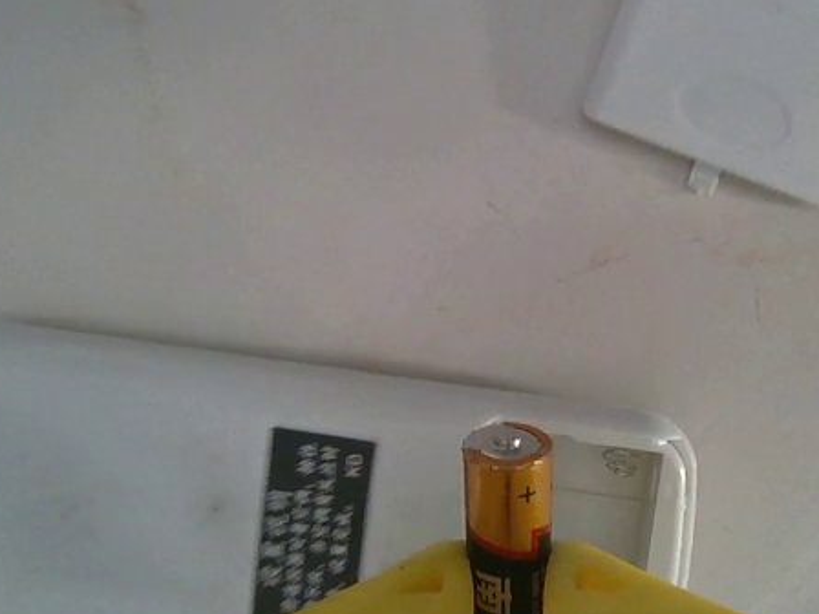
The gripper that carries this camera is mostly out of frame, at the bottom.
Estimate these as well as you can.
Q1. Distance from the end of the fingers to the slim black-and-copper cylindrical battery at (507,499), please. Report lengths in centimeters. Return JSON.
A1. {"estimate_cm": 2.0}

Q2. Looking down from my wrist, is the white rectangular plastic remote control at (116,463) off to my left? Return JSON.
A2. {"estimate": true}

Q3. Along the approach axis, how far is the white rectangular plastic remote control at (116,463) ahead of the jaws in centimeters? Return JSON.
A3. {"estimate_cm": 2.5}

